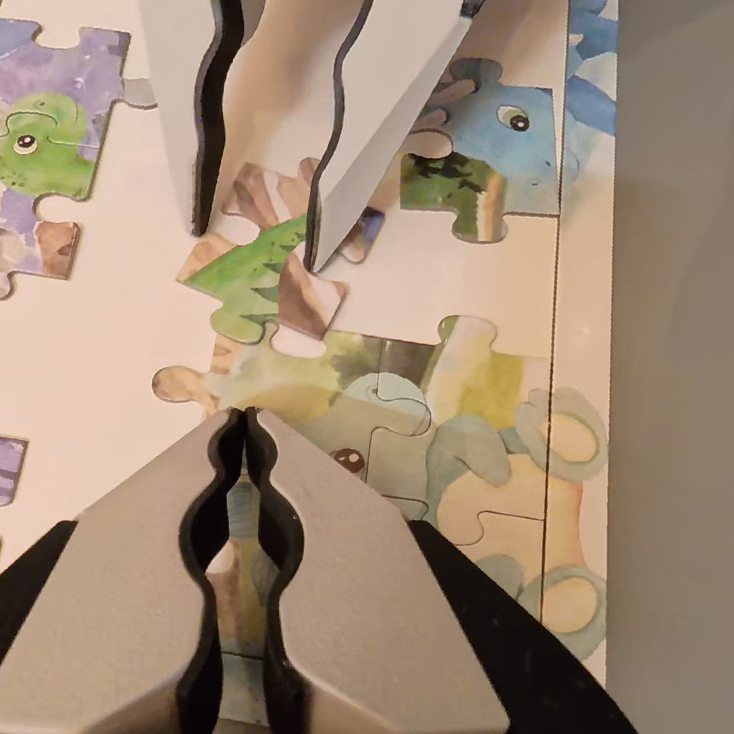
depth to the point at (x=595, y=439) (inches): 6.6
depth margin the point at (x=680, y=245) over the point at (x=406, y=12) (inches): 2.4
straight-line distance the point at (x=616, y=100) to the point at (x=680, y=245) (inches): 2.1
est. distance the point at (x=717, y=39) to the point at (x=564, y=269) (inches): 4.0
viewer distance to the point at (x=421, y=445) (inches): 6.2
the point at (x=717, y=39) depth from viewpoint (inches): 9.2
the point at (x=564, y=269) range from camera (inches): 7.4
